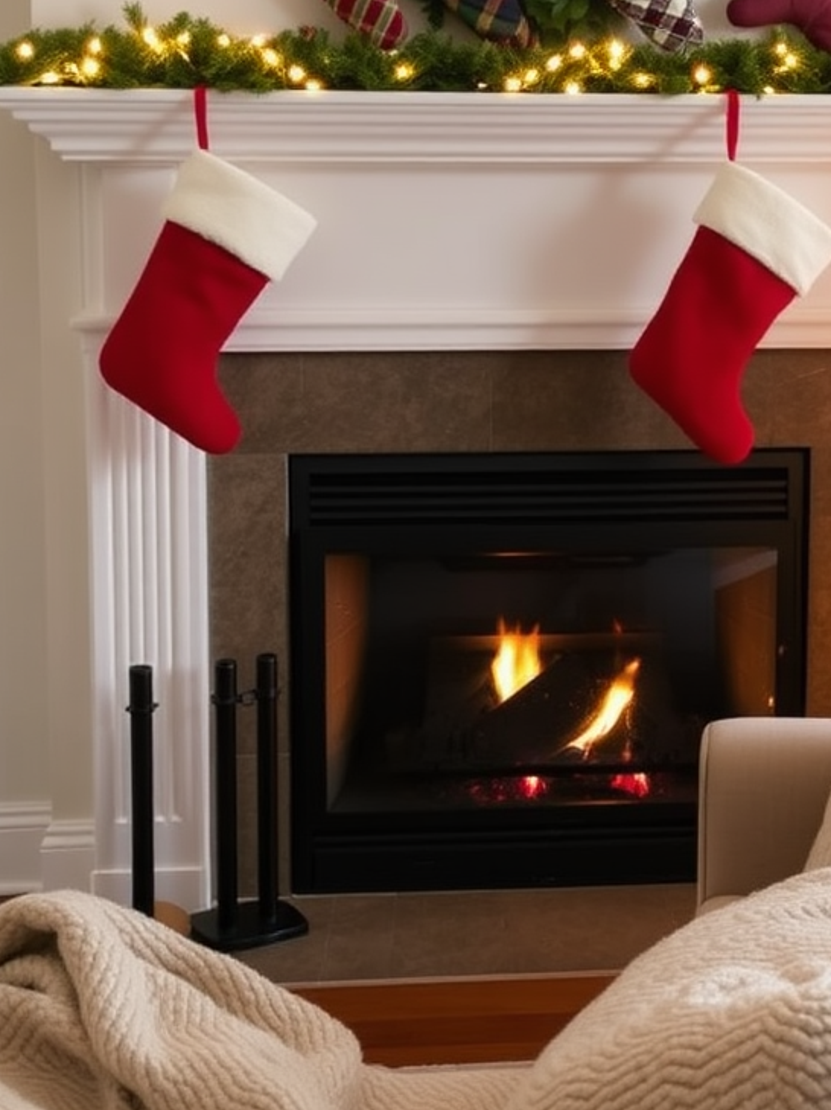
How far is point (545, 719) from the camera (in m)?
3.320
